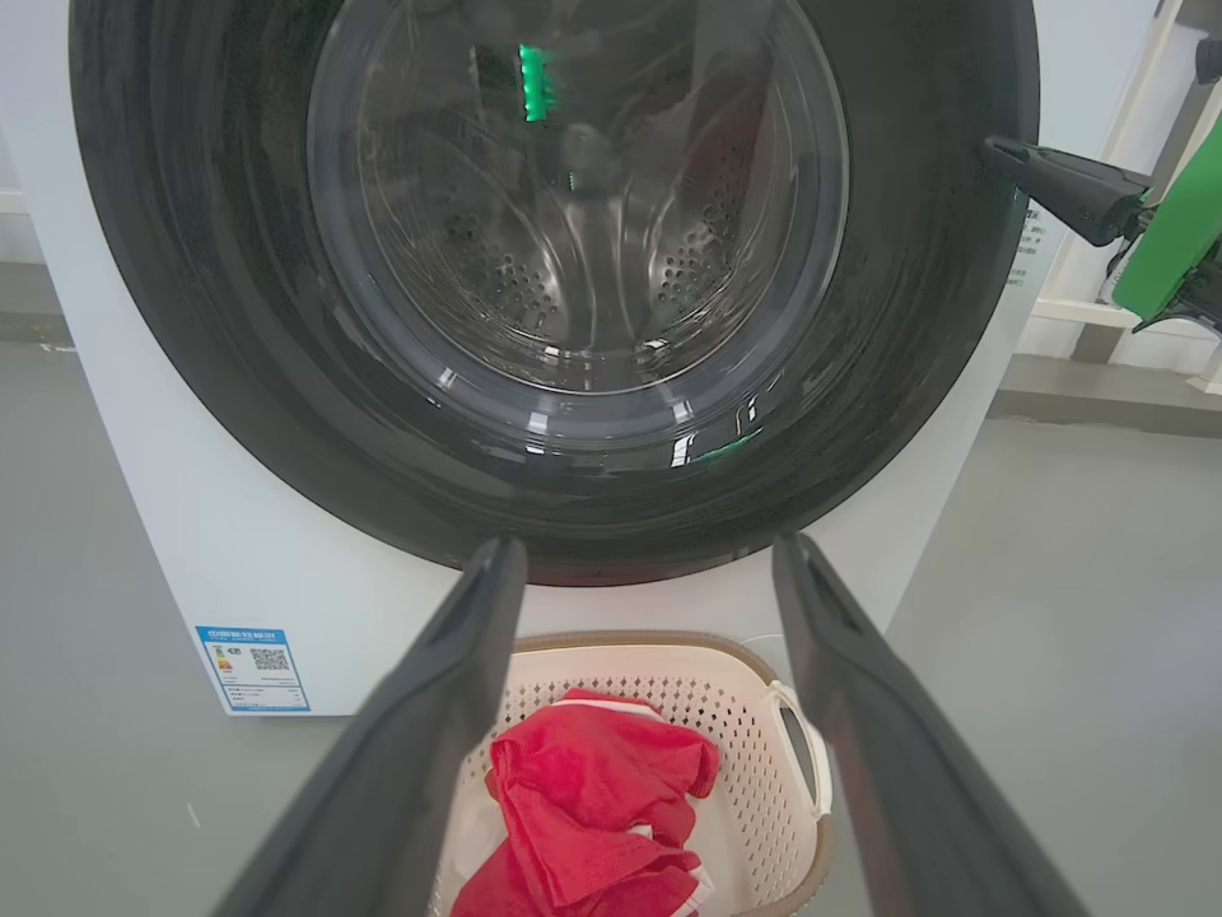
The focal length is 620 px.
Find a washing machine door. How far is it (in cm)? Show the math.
Location: (910, 317)
Endpoints: (131, 293), (998, 293)
Size in the image = 998 - 131 = 867 px
Real size ≈ 46.0 cm
Distance from the camera = focal length × real size / size in the image = 620 × 46.0 / 867 = 32.9 cm
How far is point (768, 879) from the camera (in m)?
0.438
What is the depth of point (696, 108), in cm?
35.1
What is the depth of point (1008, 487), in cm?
105.9
